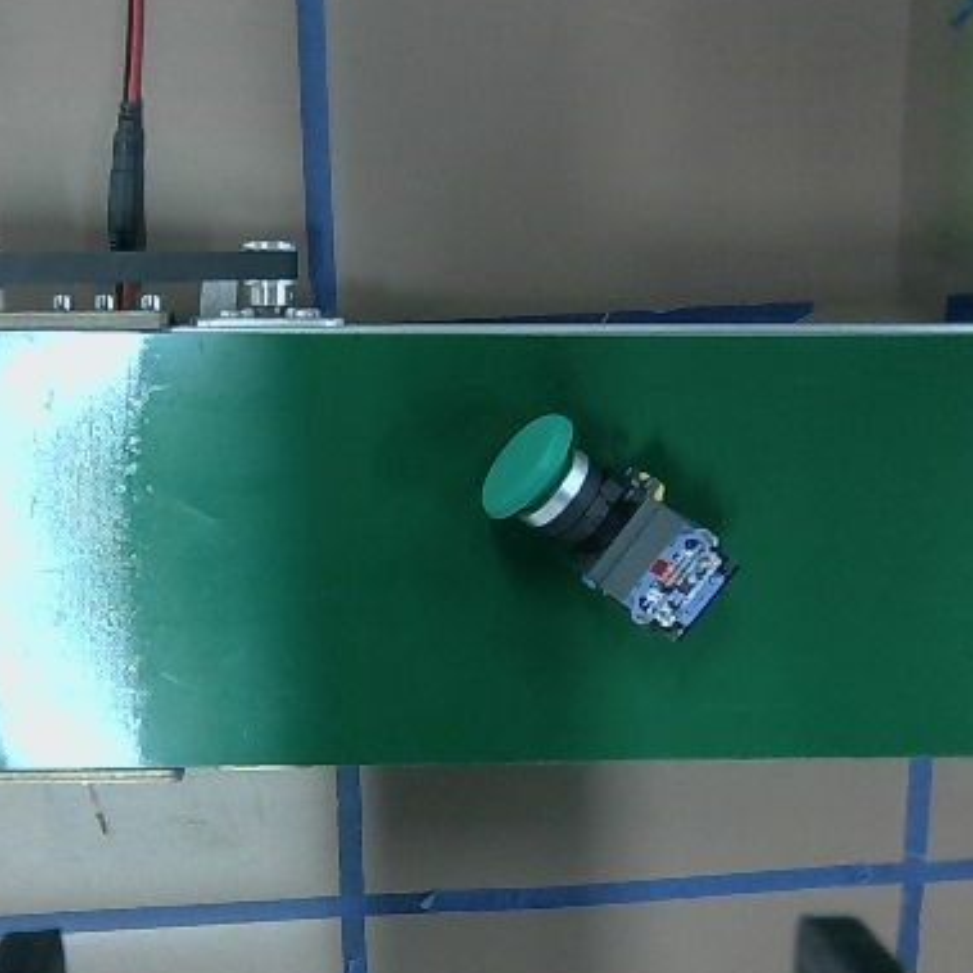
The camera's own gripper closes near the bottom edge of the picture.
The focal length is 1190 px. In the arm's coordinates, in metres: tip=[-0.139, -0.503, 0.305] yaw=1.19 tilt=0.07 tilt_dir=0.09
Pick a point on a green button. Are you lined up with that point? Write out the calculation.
Green button: pixel (530, 468)
Spot straight below the gripper: (345, 567)
Offset right in the picture ≈ 0.058 m
Offset up in the picture ≈ 0.034 m
Picture right, in the arm's axes = (cos(yaw), sin(yaw)) = (cos(1.19), sin(1.19)) = (0.372, 0.928)
Picture up, in the arm's axes = (-sin(yaw), cos(yaw)) = (-0.928, 0.372)
Move = offset right · picture right + offset up · picture up = 0.058 · (0.372, 0.928) + 0.034 · (-0.928, 0.372) = (-0.010, 0.066) m
New position = tip + move = (-0.139, -0.503) + (-0.010, 0.066) = (-0.149, -0.437) m
Distance to move = √((-0.010)² + 0.066²) = 0.067 m
Lined up (within 0.02 m)? 0.067 ≥ 0.02, so no
